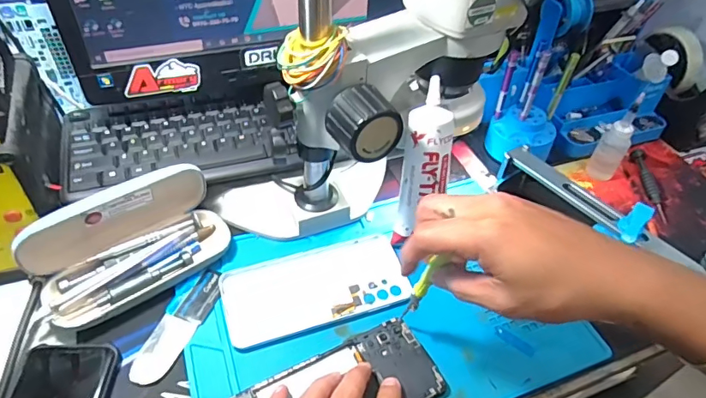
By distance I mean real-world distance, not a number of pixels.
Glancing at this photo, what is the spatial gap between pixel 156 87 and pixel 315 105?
0.18m

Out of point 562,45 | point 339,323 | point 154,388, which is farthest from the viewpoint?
point 562,45

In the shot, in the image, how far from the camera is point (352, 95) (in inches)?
14.38

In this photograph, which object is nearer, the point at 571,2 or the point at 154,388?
the point at 154,388

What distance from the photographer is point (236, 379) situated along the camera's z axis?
1.245ft

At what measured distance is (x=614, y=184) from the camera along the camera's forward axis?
56.2 centimetres

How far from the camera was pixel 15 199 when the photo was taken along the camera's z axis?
0.38 metres

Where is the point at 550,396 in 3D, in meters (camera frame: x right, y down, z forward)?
(0.162, 0.162, 0.392)

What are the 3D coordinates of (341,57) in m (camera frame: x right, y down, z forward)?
(-0.009, -0.104, 0.354)

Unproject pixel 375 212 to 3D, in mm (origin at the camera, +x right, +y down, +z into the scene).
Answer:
(24, 14, 504)

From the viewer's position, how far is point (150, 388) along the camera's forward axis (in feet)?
1.21

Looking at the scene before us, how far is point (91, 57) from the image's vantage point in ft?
1.43

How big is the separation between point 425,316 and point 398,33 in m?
0.24

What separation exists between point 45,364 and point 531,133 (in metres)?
0.59

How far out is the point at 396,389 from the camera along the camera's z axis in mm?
357

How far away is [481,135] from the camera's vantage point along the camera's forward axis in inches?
23.26

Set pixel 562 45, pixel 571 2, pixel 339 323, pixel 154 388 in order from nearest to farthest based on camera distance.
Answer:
pixel 154 388
pixel 339 323
pixel 571 2
pixel 562 45

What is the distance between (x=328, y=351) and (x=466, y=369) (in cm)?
11.5

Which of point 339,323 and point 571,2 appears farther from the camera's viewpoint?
point 571,2

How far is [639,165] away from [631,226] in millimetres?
191

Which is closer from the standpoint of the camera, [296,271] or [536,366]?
[536,366]

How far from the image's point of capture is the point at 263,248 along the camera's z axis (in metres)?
0.47

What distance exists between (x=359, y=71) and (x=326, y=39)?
36 mm
